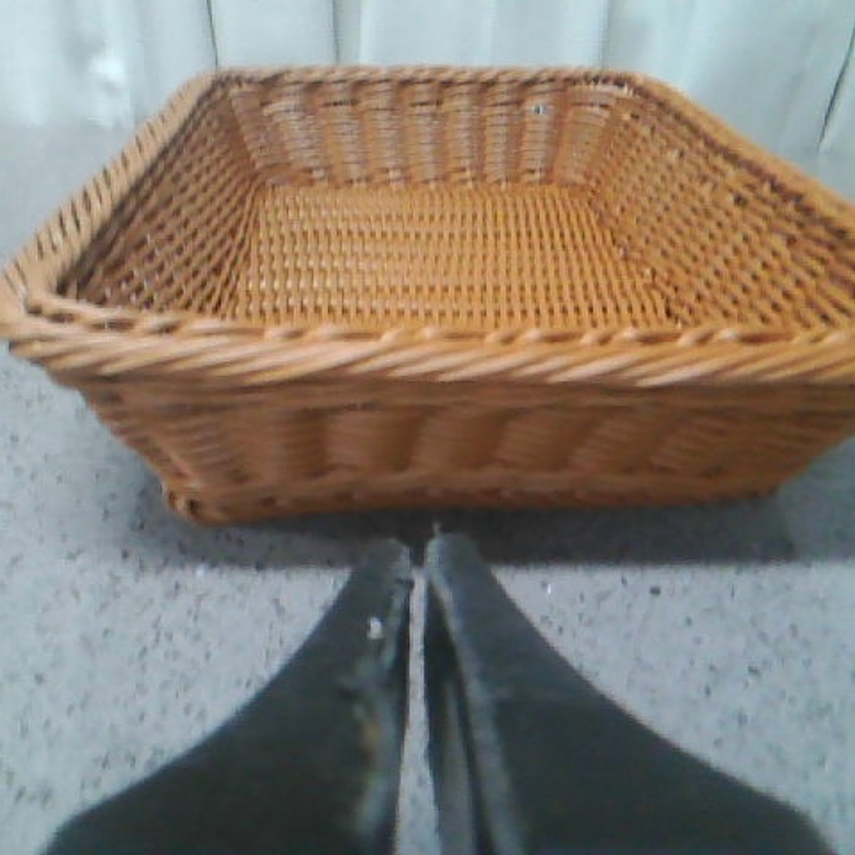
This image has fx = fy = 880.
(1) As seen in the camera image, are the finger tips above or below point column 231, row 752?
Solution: Above.
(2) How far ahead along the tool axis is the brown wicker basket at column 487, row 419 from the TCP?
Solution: Roughly 91 mm.
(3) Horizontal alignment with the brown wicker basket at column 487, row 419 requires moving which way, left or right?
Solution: Right.
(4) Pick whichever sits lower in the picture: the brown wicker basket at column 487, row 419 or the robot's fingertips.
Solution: The robot's fingertips.
